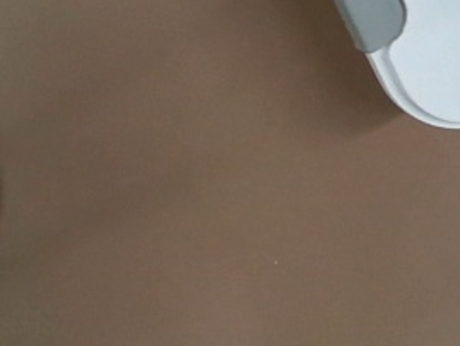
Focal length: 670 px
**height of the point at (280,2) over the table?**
0.0 cm.

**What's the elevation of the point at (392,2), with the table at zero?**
15.6 cm.

